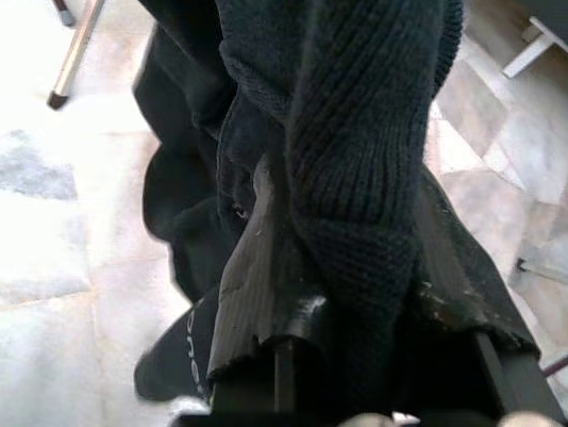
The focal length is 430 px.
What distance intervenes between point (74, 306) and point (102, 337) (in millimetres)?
73

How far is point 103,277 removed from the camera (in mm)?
777

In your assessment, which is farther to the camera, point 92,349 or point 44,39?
point 44,39

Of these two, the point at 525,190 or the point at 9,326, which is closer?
the point at 9,326

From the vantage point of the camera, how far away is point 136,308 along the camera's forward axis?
2.542 ft

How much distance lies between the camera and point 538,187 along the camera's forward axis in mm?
1248

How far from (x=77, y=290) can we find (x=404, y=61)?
804mm

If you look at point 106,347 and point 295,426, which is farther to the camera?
point 106,347

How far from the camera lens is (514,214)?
1.171 metres

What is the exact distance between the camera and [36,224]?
2.538 ft

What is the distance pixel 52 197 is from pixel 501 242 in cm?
106.6

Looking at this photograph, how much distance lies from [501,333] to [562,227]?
4.489ft

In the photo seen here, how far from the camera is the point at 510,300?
0.087 m

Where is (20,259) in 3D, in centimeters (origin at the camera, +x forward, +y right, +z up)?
(74.6, -46.5, -8.1)

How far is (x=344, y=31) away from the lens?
7.1cm

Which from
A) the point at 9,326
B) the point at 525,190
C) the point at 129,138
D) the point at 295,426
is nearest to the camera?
the point at 295,426

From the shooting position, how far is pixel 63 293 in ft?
2.451

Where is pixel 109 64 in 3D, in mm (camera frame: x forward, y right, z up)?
(934, -388, 331)

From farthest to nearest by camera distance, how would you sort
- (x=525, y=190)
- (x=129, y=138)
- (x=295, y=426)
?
(x=525, y=190) > (x=129, y=138) > (x=295, y=426)

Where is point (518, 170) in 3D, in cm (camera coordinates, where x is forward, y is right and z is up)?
(124.7, 69.3, 12.6)

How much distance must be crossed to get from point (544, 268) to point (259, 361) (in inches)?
45.68

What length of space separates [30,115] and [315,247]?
3.112ft

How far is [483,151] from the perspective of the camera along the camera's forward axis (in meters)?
1.227
